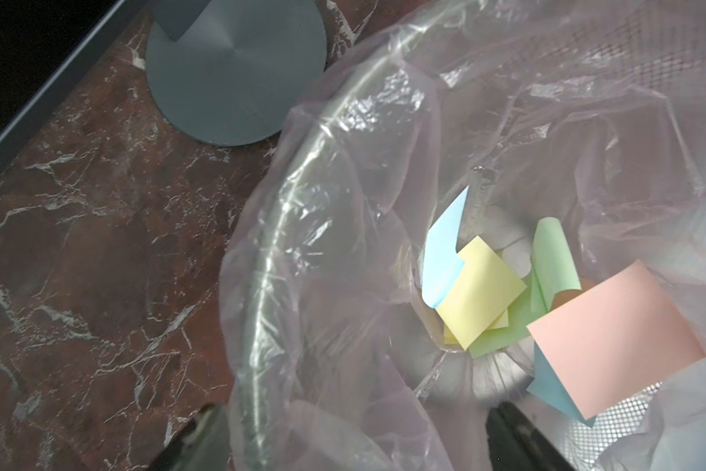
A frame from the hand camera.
Does the TCP fall short of the pink sticky note at x=618, y=340 after 0.037 meters along its heading?
(a) Yes
(b) No
(a) Yes

Should the hand be moved left or right to match up with the yellow paper square at x=487, y=288?
(a) right
(b) left
(a) right

How far does the hand have to reach forward to get level with the yellow paper square at x=487, y=288?
(a) 0.050 meters
(b) 0.167 meters
(c) 0.091 meters
(d) 0.027 meters
(b) 0.167 meters

What lateral correction lines the TCP up with the pink sticky note at x=618, y=340?
(a) 0.144 meters left
(b) 0.144 meters right
(b) 0.144 meters right

